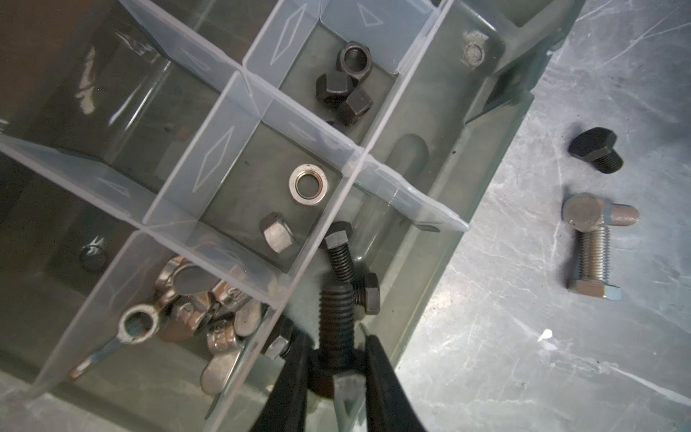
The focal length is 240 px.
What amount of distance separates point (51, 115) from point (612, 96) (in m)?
0.359

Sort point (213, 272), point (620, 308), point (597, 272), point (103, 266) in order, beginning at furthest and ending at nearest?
point (620, 308) → point (597, 272) → point (103, 266) → point (213, 272)

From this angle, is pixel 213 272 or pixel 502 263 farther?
pixel 502 263

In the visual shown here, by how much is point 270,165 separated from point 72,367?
0.409ft

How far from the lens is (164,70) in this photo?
146 mm

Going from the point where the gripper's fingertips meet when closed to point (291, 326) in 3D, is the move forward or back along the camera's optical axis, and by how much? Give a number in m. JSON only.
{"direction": "forward", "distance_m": 0.050}

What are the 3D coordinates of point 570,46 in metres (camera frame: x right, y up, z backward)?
(0.184, 0.121, -0.190)

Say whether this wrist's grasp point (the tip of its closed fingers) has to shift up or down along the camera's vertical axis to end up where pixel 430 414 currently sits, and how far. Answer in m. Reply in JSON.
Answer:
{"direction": "down", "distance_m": 0.085}

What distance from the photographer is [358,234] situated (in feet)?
0.541

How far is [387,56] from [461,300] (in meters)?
0.166

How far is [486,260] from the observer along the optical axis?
180 millimetres

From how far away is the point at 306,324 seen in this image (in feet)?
0.527

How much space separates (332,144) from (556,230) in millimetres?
192

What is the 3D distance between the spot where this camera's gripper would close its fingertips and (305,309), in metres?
0.070

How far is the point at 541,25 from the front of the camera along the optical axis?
0.500 feet

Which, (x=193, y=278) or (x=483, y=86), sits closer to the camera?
(x=193, y=278)

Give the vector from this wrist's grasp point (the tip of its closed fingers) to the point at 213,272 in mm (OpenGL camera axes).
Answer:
(-50, 28, -5)

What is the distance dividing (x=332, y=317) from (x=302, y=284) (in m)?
0.076

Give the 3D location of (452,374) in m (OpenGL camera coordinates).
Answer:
(0.084, -0.111, -0.176)

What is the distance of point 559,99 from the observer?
0.618 feet

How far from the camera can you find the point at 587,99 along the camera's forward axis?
0.192 meters

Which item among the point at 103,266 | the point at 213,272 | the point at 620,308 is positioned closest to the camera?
the point at 213,272

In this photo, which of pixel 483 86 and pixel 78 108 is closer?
pixel 78 108

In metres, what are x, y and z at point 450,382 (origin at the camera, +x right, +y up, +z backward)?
(0.083, -0.116, -0.176)

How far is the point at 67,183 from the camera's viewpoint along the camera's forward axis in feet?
0.301

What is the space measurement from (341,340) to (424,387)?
131 millimetres

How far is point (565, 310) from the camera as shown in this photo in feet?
0.619
